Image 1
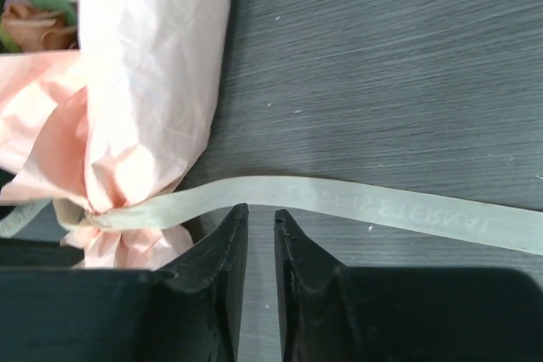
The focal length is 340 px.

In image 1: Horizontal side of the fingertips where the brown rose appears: left
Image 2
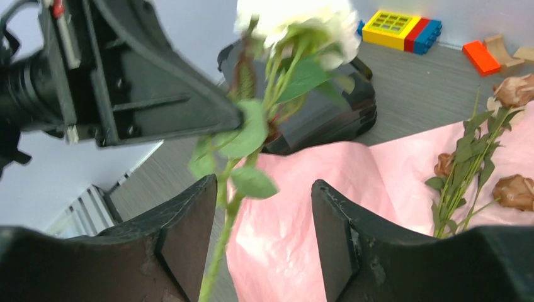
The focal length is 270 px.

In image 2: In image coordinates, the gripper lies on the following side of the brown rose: left.
